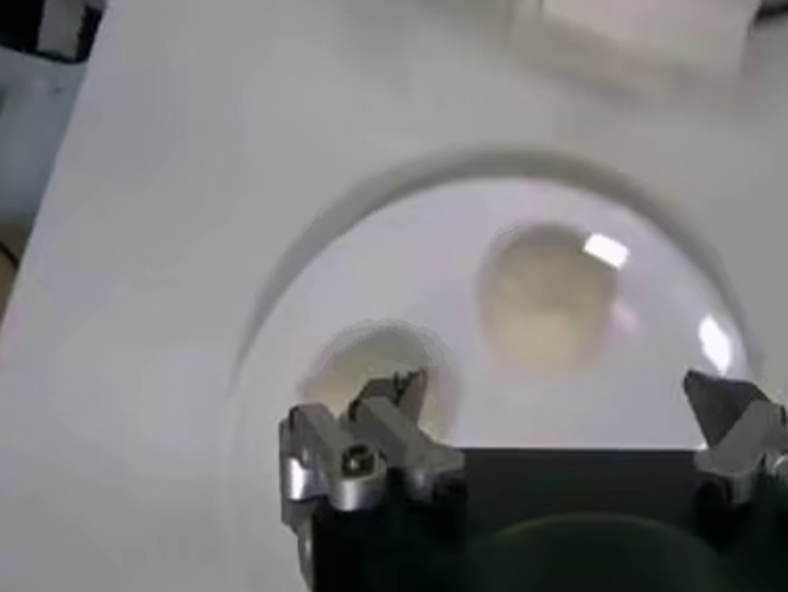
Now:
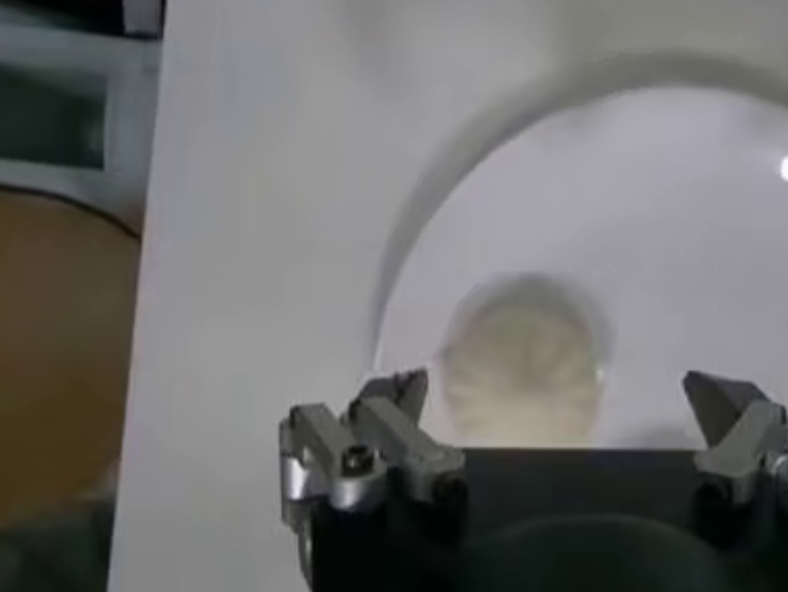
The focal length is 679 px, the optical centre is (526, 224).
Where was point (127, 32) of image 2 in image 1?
[39, 50]
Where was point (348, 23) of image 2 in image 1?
[260, 81]
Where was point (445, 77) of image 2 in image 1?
[341, 140]
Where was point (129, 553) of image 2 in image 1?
out of view
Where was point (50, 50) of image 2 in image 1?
out of view
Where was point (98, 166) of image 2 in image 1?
out of view
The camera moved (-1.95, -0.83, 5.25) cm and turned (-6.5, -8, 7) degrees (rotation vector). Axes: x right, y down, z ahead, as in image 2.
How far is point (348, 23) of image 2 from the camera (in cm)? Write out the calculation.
Same point in image 1: (260, 81)
Lens distortion: small
Corrected for the turn = (260, 81) rotated by (6.5, 8, -7) degrees = (339, 35)
Disparity in y = 35 - 23 = 12 px
Pixels from centre = 35 - 224 = -189 px
Depth = (focal length * move down - pixels from centre * move ahead) / disparity = (679 * (-0.83) - (-189) * 5.25) / 12 = (-563.57 - (-992.25)) / 12 = 428.68 / 12 = 35.7 cm
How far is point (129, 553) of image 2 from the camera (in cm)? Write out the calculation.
Same point in image 1: out of view, so can't triangulate
Estimated depth ~ 35.9 cm
